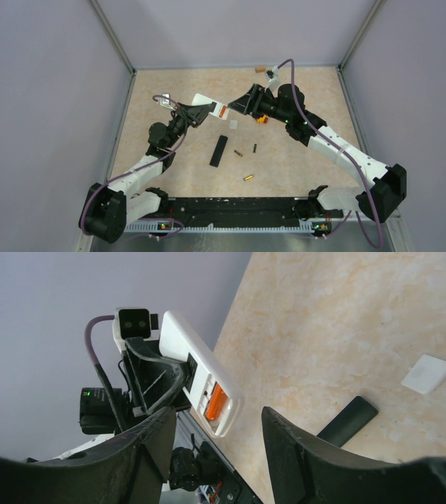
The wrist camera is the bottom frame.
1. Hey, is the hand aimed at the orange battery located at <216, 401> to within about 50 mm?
yes
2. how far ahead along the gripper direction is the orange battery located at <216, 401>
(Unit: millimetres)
about 25 mm
